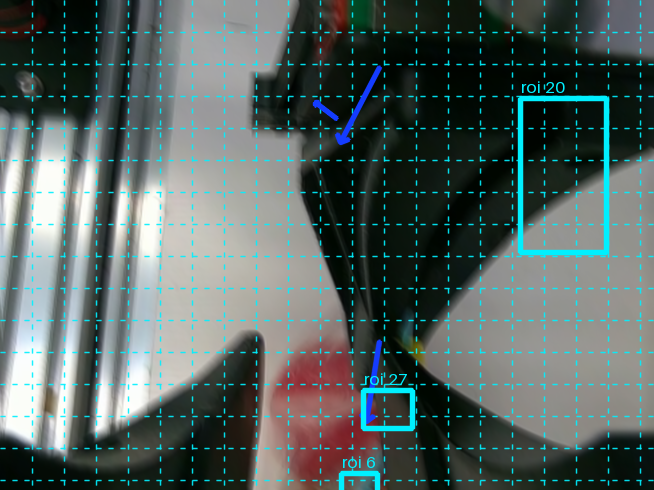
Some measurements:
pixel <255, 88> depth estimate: 16.2 cm
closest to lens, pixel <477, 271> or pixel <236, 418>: Pixel <236, 418>
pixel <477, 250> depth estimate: 13.2 cm
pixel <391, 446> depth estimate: 10.7 cm
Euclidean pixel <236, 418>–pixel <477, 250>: 7.2 cm
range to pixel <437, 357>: 34.6 cm
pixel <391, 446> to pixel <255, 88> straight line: 11.1 cm
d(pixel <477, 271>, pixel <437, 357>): 22.0 cm
